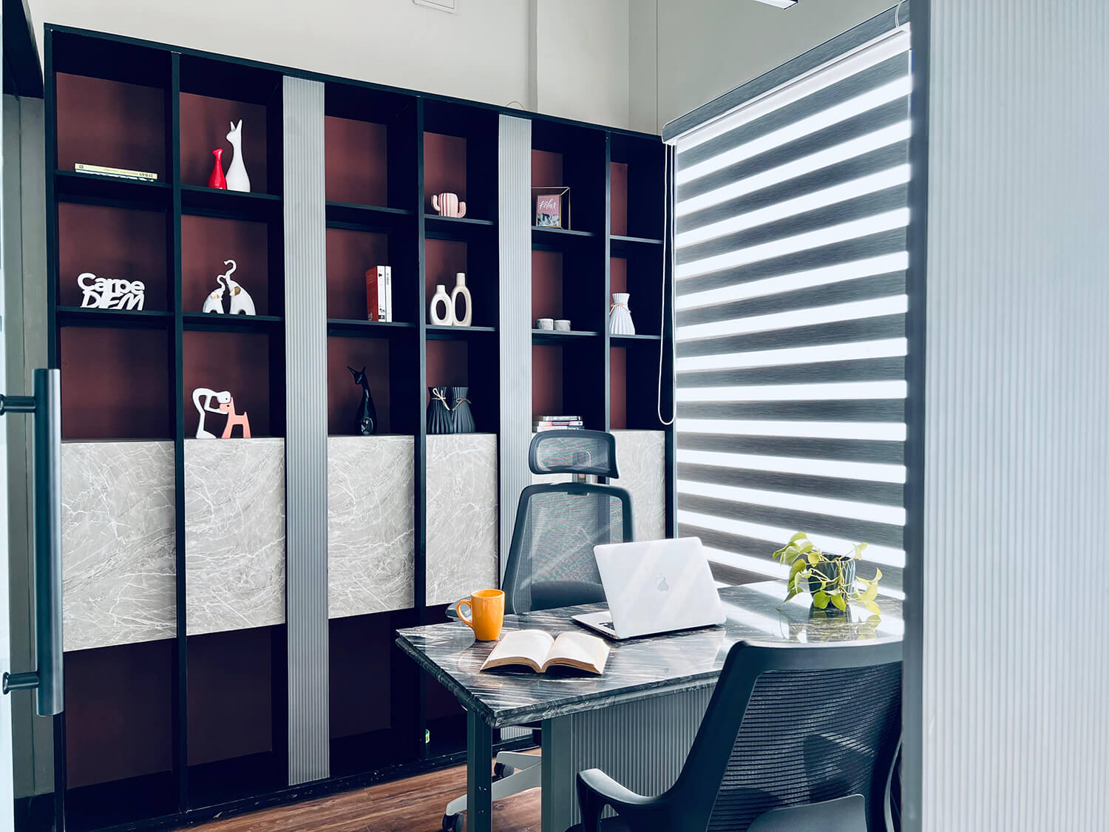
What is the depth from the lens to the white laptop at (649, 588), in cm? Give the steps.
Edges: (573, 616), (722, 603)
True span across the line of sight ≈ 36.4 cm
Span in the image = sqrt((722 - 573)^2 + (616 - 603)^2) = 150 px
Focal length ≈ 770 px
Depth = focal length * true span / span in the image = 770 * 36.4 / 150 = 186.9 cm
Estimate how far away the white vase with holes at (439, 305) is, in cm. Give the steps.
Edges: (441, 284), (441, 326)
True span across the line of sight ≈ 17.5 cm
Span in the image = 326 - 284 = 42 px
Depth = focal length * true span / span in the image = 770 * 17.5 / 42 = 320.8 cm
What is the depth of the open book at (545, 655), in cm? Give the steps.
Edges: (492, 650), (609, 654)
True span across the line of sight ≈ 25.1 cm
Span in the image = sqrt((609 - 492)^2 + (654 - 650)^2) = 117 px
Depth = focal length * true span / span in the image = 770 * 25.1 / 117 = 165.2 cm
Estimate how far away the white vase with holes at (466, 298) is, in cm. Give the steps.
Edges: (459, 272), (463, 326)
True span across the line of sight ≈ 23.1 cm
Span in the image = sqrt((463 - 459)^2 + (326 - 272)^2) = 54 px
Depth = focal length * true span / span in the image = 770 * 23.1 / 54 = 329.4 cm
